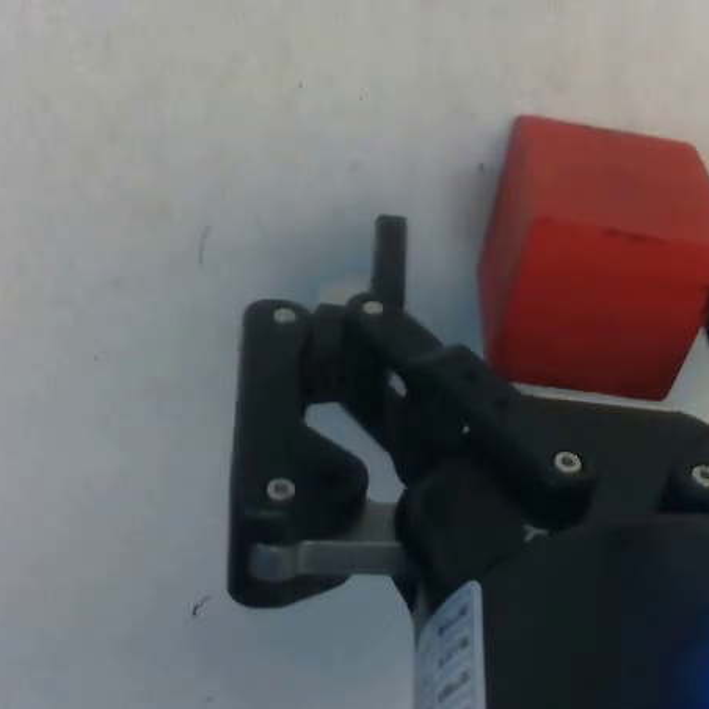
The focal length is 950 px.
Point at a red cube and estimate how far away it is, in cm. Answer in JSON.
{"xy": [603, 250], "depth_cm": 21.0}
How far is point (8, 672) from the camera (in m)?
0.411
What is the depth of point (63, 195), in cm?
26.0
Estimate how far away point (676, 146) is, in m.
0.246
